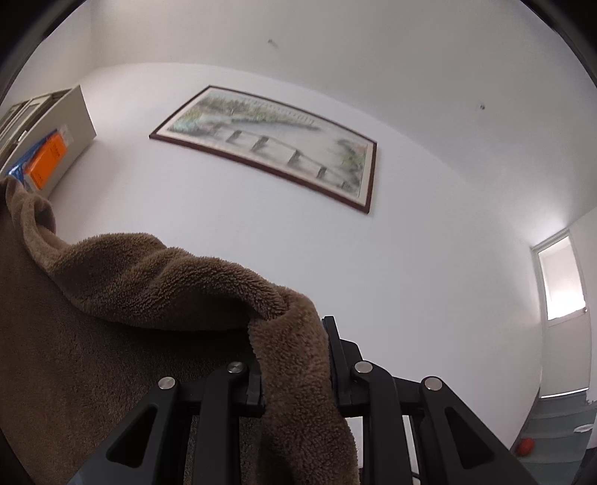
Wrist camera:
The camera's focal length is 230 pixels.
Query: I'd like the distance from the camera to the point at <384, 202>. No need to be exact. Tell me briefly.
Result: 1.2 m from the camera.
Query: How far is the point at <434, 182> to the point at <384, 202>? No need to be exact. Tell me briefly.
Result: Around 0.7 m, point to point.
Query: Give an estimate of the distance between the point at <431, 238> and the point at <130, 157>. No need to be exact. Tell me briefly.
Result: They're about 1.7 m apart.
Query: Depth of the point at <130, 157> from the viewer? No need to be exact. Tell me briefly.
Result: Roughly 0.8 m.
